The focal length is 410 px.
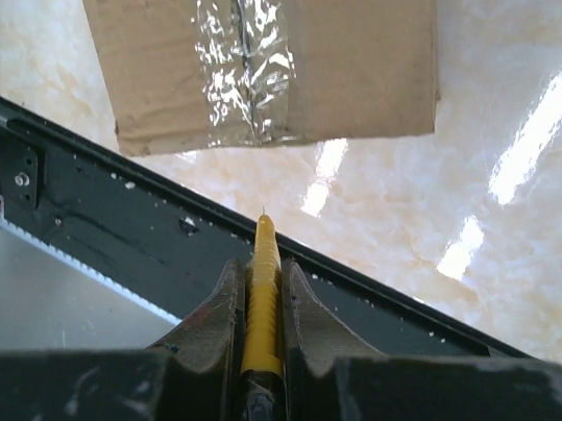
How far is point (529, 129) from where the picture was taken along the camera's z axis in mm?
251

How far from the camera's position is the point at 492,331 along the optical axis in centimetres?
30.7

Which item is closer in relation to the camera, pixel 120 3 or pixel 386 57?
pixel 386 57

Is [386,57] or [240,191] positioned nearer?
[386,57]

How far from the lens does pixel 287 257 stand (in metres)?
0.343

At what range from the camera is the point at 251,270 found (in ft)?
0.443

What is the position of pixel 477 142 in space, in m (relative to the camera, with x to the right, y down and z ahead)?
(0.127, -0.044, 0.264)

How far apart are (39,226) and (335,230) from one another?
1.029 ft

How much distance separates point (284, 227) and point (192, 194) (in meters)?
0.086

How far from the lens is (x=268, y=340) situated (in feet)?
0.323

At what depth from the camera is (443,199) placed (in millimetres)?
284

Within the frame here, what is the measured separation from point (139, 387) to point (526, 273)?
1.016ft

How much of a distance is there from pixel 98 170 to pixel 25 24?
0.136 m

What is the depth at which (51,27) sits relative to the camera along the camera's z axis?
0.339 m

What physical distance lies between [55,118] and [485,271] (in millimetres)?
385

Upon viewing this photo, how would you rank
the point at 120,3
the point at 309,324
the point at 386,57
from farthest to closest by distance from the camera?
1. the point at 120,3
2. the point at 386,57
3. the point at 309,324

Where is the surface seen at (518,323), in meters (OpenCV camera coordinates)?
(0.175, 0.083, 0.298)

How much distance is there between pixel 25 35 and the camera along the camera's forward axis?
0.351 metres

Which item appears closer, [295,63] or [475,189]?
[295,63]

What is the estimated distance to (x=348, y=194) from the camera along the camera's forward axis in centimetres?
30.6

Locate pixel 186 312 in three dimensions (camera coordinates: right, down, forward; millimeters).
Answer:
(-93, 99, 398)

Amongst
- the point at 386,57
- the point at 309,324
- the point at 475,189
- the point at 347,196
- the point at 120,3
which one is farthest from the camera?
the point at 347,196
